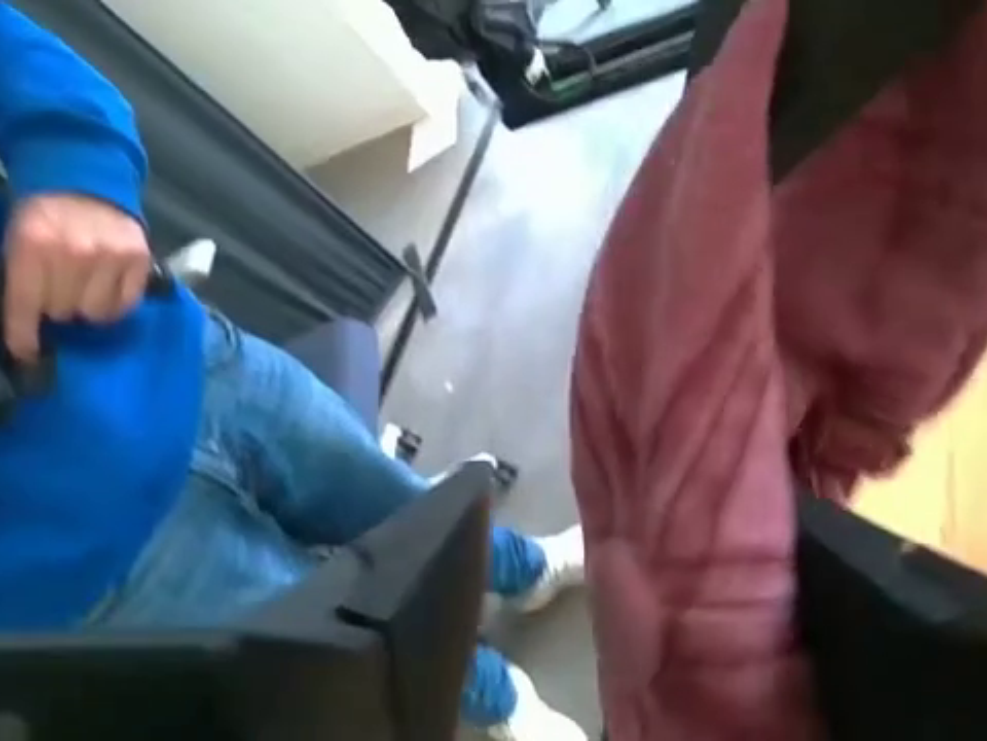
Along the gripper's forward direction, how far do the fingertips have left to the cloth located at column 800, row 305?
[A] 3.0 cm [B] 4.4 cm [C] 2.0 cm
C

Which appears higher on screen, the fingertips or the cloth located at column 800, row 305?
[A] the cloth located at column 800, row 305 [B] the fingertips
A

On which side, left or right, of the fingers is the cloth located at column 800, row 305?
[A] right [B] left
A

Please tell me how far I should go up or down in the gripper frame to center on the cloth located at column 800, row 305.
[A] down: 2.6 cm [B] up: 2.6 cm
B

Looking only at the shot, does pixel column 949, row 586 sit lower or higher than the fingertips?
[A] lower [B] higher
A

